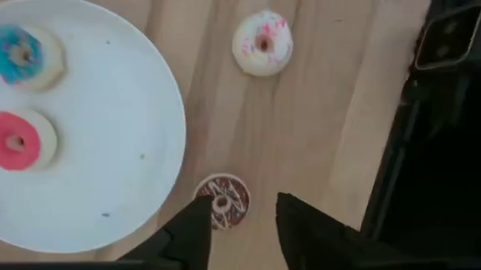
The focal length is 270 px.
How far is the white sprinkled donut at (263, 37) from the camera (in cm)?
21.6
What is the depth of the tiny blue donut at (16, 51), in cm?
20.0
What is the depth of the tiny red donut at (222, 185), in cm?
23.6
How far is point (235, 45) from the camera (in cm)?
21.9
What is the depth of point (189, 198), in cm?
24.4
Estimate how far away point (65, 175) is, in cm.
22.4
